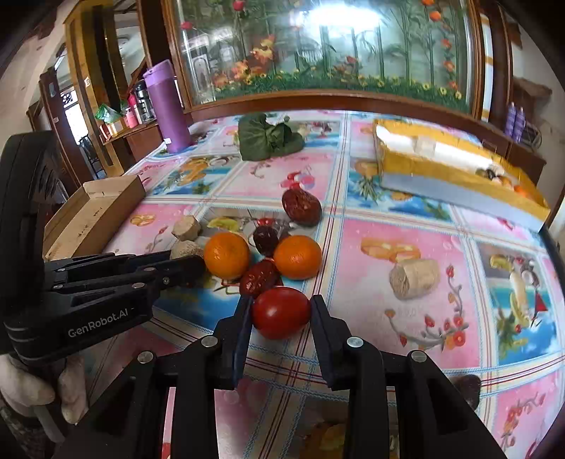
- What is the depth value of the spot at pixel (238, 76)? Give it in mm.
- 990 mm
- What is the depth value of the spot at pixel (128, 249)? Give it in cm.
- 21.0 cm
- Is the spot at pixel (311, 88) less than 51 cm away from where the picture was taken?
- Nope
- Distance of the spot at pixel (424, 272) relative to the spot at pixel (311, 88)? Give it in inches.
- 48.1 in
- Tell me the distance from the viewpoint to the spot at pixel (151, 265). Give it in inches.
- 4.8 in
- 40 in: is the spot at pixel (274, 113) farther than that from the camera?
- Nope
